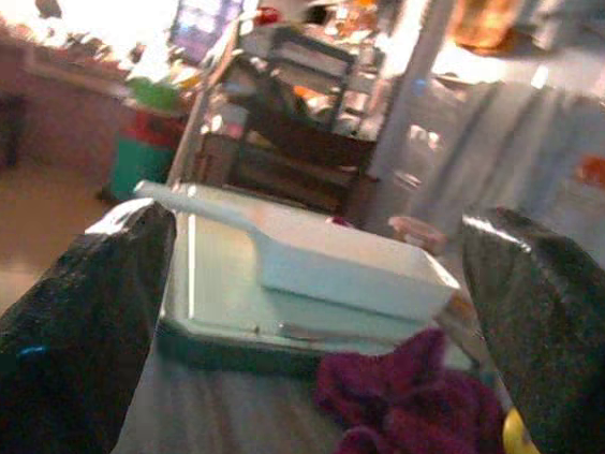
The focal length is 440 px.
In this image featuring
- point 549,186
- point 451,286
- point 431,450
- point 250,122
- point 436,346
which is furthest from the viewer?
point 250,122

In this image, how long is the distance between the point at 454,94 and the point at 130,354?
48.10 inches

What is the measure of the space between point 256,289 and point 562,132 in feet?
2.386

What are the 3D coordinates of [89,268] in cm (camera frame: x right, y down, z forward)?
(-3.3, 0.6, 6.6)

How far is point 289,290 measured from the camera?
0.405m

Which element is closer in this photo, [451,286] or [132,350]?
[132,350]

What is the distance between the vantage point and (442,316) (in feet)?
1.561

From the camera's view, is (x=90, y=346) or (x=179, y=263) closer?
(x=90, y=346)

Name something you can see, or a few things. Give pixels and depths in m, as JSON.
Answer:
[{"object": "maroon cloth", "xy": [409, 398], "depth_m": 0.304}]

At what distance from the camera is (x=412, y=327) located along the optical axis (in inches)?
16.91

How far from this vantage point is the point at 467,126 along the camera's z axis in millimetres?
1014

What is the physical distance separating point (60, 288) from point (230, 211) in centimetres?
35.0

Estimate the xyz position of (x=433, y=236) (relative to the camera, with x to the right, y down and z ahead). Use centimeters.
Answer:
(20.1, 1.4, 67.3)

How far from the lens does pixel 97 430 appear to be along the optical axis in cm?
6.7

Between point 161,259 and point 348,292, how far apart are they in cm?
33.5

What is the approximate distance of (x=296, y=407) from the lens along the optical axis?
0.304m

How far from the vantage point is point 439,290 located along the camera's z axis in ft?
1.409

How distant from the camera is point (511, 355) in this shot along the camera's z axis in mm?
80
